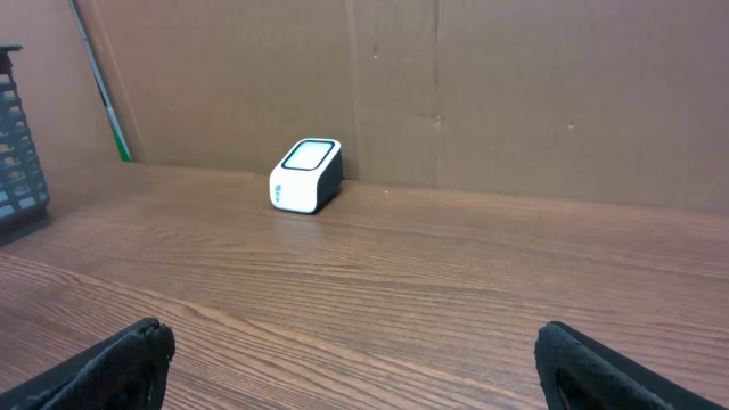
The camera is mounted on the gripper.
pixel (613,66) camera depth: 0.480 meters
true distance pixel (540,167) to pixel (727,179): 0.222 meters
camera-nearest of pixel (727,179) and pixel (580,360): pixel (580,360)
pixel (477,378) → pixel (672,329) length: 0.187 meters
distance from camera to pixel (343,30): 0.605 meters
depth to pixel (672,329): 0.324 meters
